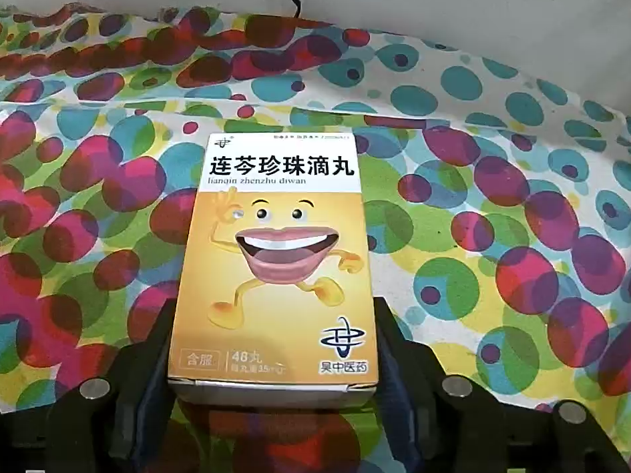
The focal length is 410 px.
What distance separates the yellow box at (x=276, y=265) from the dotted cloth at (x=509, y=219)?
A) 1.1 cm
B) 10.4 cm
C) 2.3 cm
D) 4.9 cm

B) 10.4 cm

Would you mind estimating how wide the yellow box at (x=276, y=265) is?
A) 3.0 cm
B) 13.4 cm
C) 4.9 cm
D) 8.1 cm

C) 4.9 cm

